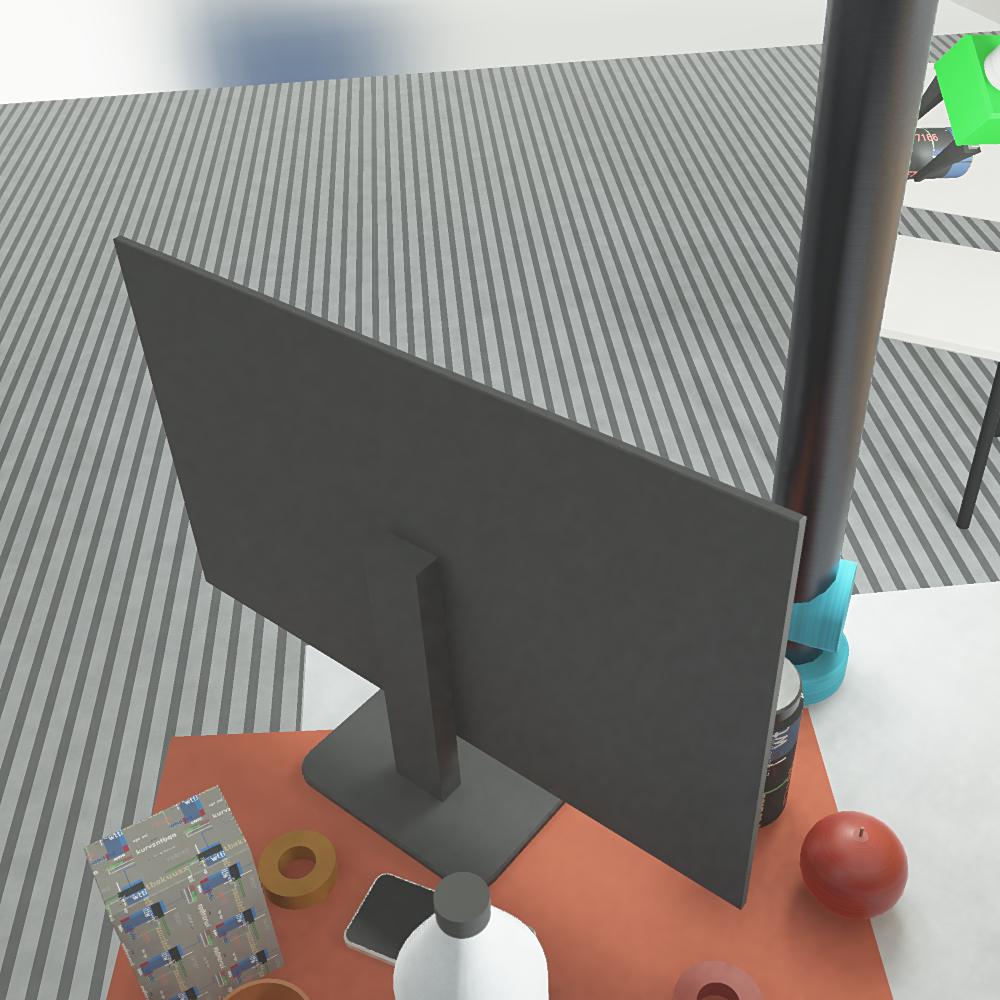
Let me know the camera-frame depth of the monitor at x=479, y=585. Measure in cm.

86.7 cm

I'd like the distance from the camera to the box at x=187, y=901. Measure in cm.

83.0 cm

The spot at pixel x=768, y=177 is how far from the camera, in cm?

406.3 cm

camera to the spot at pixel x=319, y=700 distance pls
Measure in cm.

114.8 cm

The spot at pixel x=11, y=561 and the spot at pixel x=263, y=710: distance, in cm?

79.1 cm

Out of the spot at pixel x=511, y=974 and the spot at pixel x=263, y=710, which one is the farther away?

the spot at pixel x=263, y=710

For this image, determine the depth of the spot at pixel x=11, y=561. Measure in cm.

265.6 cm

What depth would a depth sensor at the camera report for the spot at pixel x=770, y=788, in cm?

97.4 cm

